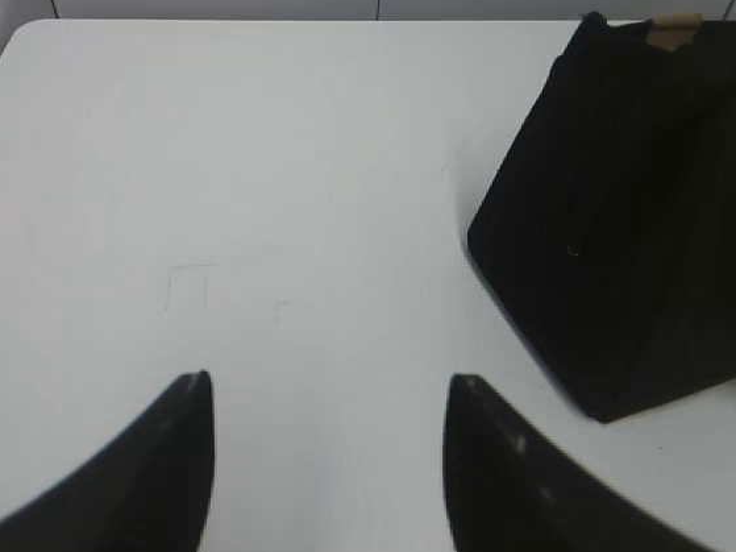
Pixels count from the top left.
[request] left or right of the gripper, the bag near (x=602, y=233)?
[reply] right
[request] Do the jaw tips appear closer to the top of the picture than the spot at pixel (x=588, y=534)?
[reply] yes
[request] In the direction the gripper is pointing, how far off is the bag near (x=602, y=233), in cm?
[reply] 19.7
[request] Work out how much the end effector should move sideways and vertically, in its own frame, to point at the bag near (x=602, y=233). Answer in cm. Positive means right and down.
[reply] 13.4, 3.1
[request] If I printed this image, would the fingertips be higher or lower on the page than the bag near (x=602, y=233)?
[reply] lower
